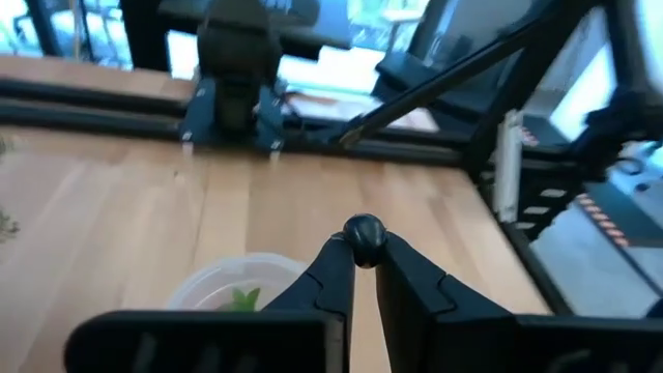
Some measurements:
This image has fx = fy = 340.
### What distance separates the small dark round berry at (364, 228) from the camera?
~104 millimetres

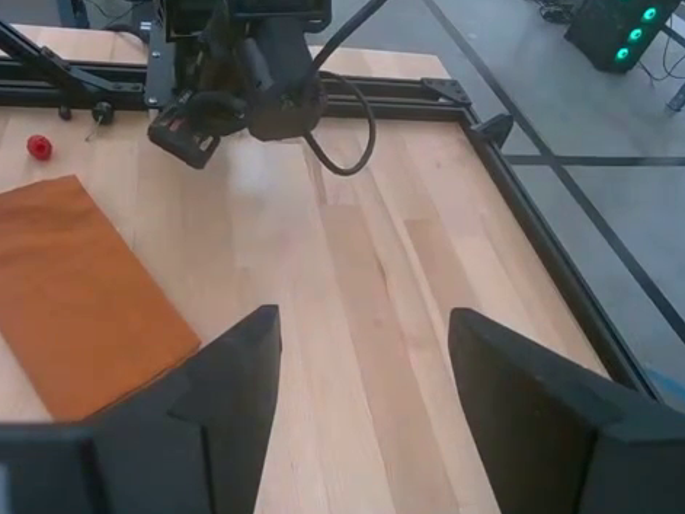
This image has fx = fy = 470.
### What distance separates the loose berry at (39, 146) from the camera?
~476 millimetres

